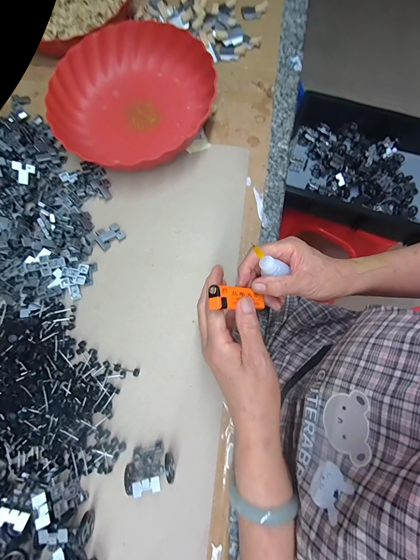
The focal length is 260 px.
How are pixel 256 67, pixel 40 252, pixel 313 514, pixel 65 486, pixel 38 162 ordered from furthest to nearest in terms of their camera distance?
1. pixel 256 67
2. pixel 38 162
3. pixel 40 252
4. pixel 65 486
5. pixel 313 514

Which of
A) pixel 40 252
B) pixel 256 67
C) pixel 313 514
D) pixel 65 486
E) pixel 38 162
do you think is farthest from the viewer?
pixel 256 67

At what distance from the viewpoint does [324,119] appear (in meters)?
0.68

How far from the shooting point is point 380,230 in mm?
605

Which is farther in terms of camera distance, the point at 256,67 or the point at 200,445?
the point at 256,67

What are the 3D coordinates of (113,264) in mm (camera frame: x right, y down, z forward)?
(-135, -22, 355)

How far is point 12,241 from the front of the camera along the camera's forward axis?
13.35 inches

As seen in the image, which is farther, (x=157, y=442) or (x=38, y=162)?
(x=38, y=162)

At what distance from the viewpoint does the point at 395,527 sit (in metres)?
0.15

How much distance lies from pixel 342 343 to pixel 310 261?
90mm

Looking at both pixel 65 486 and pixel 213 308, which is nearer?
pixel 213 308

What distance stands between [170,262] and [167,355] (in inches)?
4.83

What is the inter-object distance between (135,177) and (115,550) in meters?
0.46

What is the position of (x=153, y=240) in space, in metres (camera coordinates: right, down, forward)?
(-0.080, -0.056, 0.364)

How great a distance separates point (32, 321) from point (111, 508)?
229mm

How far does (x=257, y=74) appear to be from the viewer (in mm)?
443

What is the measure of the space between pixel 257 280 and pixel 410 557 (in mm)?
211

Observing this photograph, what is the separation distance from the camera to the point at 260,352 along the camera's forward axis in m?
0.23

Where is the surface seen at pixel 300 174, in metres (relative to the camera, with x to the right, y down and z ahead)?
(0.239, -0.280, 0.678)

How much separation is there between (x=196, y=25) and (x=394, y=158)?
542 millimetres

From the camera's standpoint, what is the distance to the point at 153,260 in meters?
0.36

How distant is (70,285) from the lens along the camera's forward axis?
33.6cm

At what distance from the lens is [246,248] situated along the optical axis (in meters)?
0.36
